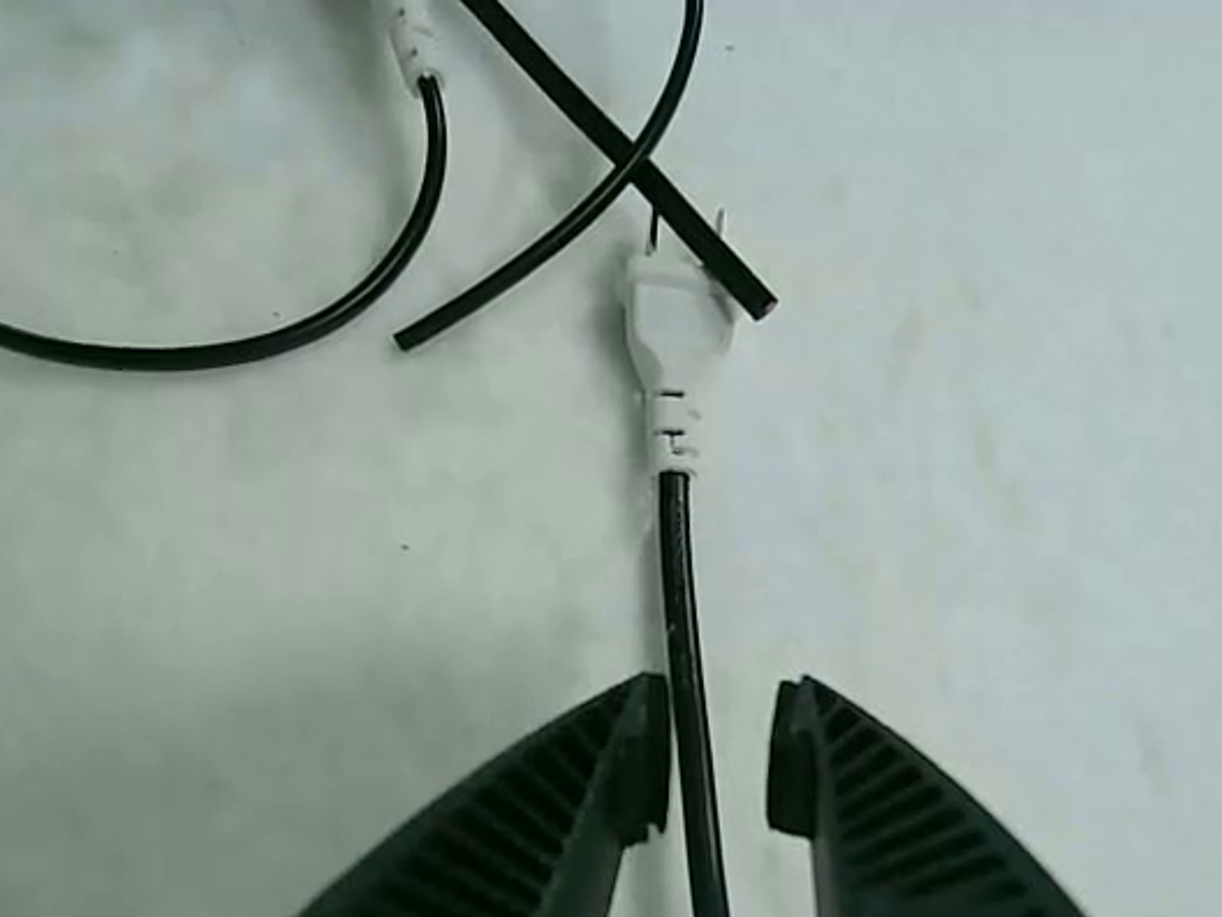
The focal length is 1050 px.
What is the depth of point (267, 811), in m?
0.153
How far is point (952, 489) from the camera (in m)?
0.198
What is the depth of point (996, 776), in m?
0.181
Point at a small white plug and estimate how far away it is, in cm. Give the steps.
Location: (681, 313)
Edges: (681, 248), (681, 471)
Span in pixels = 471 − 248 = 223 px
Real span ≈ 4.1 cm
Depth = focal length × real span ÷ span in pixels = 1050 × 4.1 ÷ 223 = 19.3 cm
